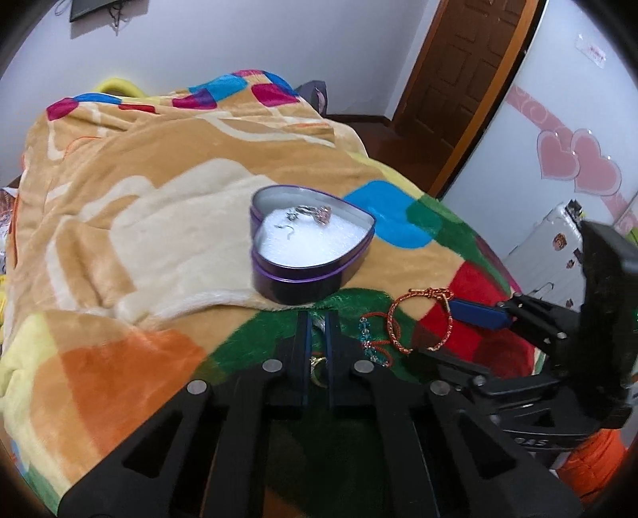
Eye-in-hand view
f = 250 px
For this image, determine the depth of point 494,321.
15.1 cm.
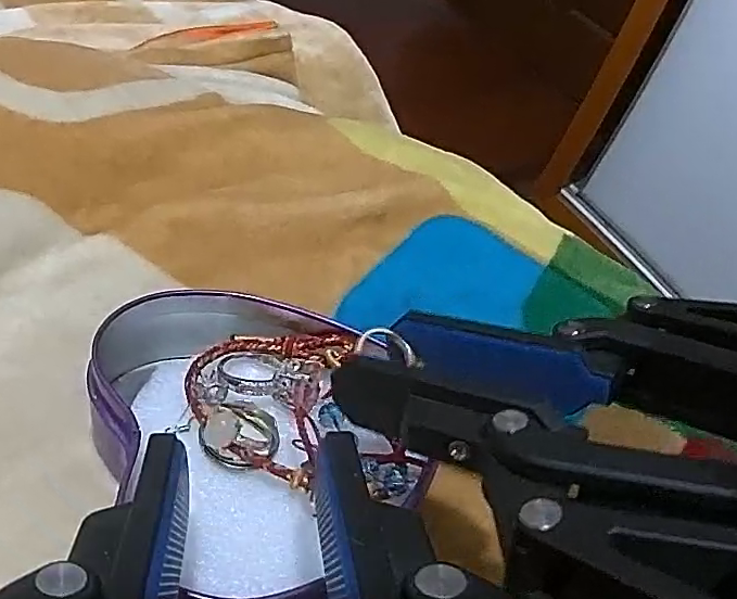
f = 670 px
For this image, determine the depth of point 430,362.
17.0 cm.
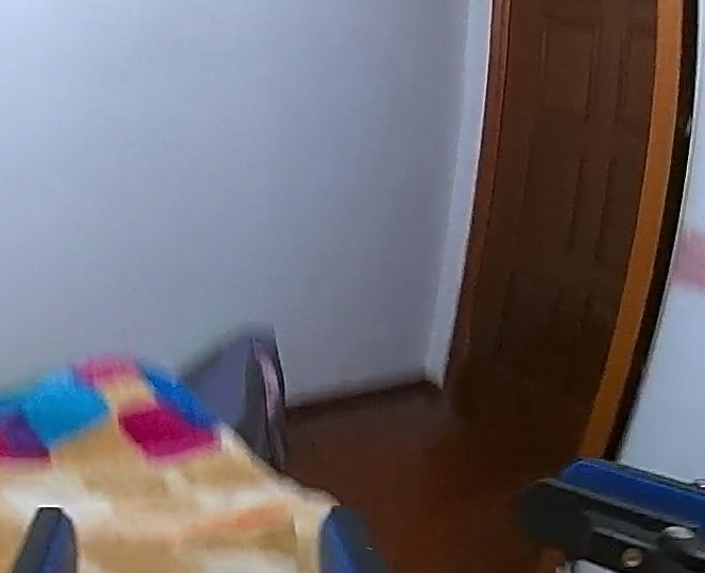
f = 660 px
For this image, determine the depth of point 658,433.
117.0 cm.
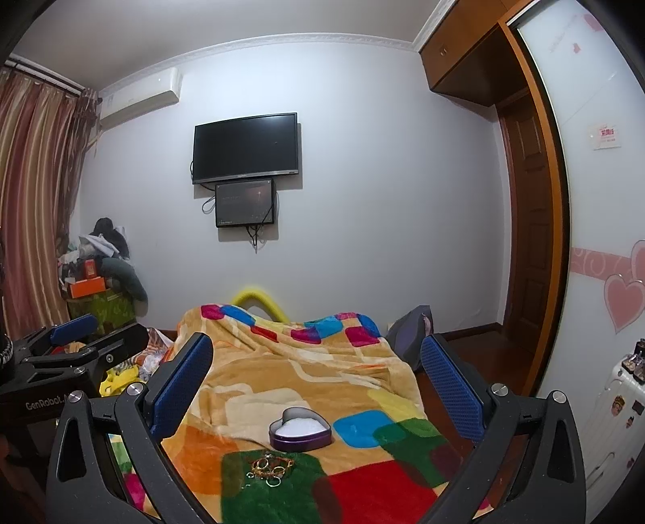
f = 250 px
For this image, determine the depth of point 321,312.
169.2 cm.
